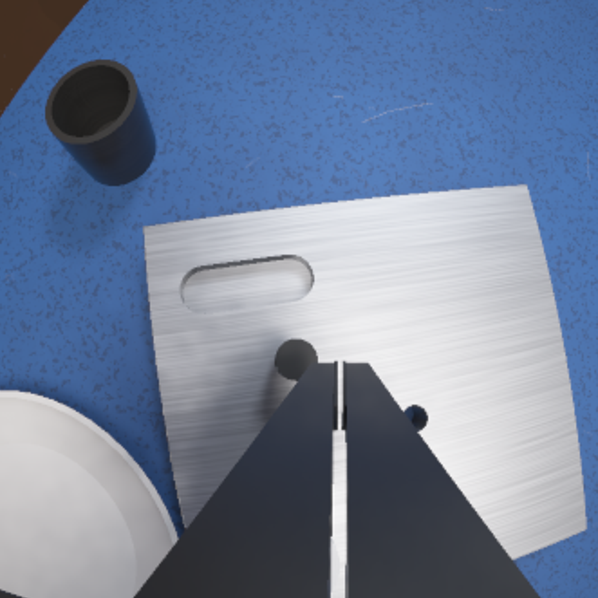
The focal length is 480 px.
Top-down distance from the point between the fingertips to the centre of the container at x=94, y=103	0.13 m
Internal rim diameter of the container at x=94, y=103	0.03 m
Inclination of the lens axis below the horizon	80°
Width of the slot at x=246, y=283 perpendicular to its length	0.02 m
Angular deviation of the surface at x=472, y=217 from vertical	90°
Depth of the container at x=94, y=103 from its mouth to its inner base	0.04 m
